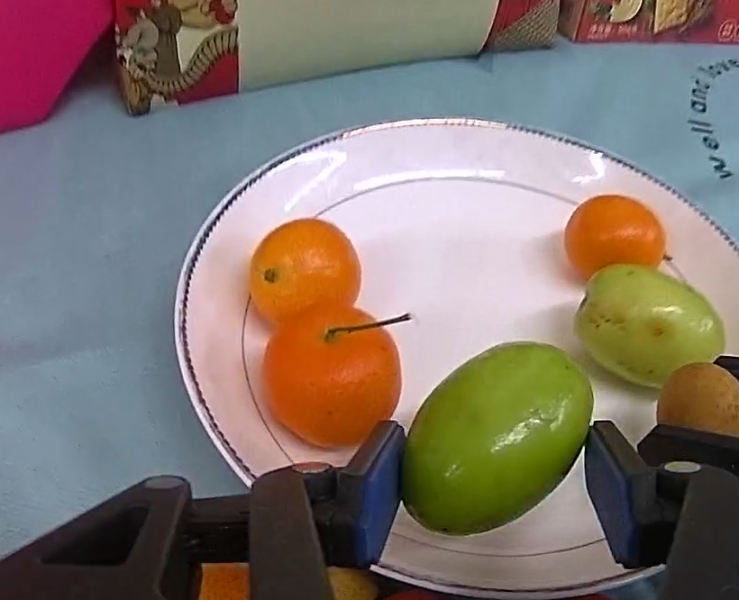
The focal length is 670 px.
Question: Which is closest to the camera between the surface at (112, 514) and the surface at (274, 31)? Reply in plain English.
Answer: The closer one is the surface at (112, 514).

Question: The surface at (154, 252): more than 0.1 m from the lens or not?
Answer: yes

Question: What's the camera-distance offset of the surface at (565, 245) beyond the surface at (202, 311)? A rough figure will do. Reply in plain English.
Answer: I'd say 0.04 m.

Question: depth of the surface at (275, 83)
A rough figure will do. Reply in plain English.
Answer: About 0.34 m.

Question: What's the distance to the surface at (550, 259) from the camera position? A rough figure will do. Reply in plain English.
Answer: Approximately 0.25 m.

